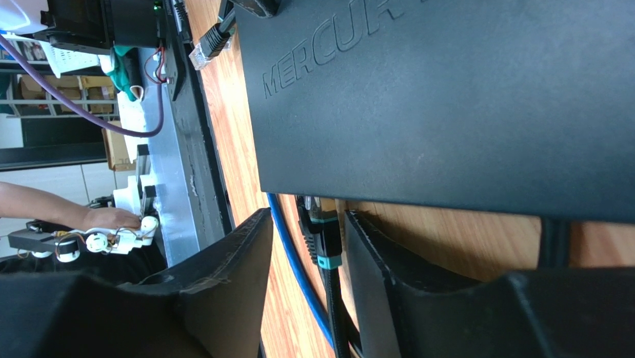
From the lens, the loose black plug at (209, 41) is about 8.3 in away.
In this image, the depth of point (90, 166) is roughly 154.5 in.
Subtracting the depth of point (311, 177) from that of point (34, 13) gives 7.5 in.
